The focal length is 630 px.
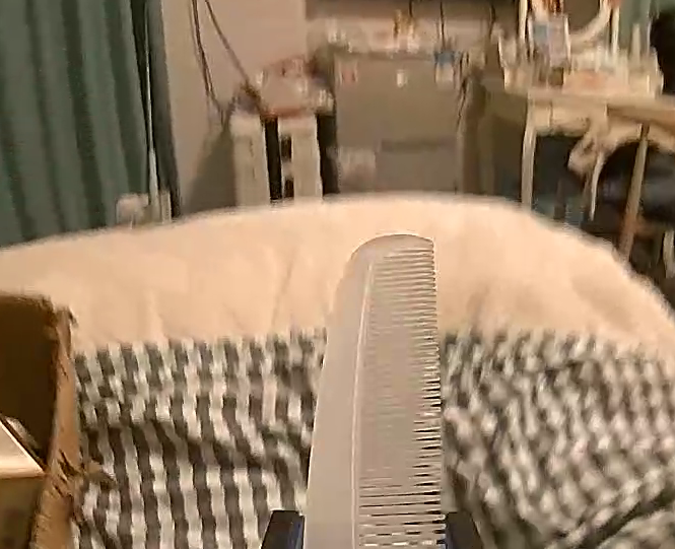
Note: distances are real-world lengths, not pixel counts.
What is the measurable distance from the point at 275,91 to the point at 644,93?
4.298 feet

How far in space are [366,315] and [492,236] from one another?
0.459 meters

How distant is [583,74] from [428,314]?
217.0 cm

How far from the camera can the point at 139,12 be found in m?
2.029

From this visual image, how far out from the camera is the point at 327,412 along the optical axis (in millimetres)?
134

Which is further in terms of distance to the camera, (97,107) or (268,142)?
(97,107)

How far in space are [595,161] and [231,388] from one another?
157.9 cm

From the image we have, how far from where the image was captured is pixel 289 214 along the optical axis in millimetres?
693

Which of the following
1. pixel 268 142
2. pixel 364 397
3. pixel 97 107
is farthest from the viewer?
pixel 97 107

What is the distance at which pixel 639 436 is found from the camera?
40.5cm

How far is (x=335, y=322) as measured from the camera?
0.511ft

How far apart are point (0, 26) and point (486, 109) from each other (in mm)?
1817

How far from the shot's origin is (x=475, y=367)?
1.453 ft

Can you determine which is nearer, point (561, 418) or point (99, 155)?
point (561, 418)

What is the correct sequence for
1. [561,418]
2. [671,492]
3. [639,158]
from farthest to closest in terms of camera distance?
1. [639,158]
2. [561,418]
3. [671,492]

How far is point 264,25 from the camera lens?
2106 millimetres

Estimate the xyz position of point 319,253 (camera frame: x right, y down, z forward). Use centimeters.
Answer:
(-1.7, -2.0, 59.0)

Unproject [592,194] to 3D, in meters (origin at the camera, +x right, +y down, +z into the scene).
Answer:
(0.727, -0.249, 1.693)

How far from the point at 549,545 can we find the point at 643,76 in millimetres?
2317

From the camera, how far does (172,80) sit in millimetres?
2132

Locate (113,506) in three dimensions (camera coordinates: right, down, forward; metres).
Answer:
(-0.155, 0.153, 0.385)

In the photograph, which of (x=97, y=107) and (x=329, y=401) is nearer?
(x=329, y=401)

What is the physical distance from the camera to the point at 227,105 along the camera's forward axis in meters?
2.187
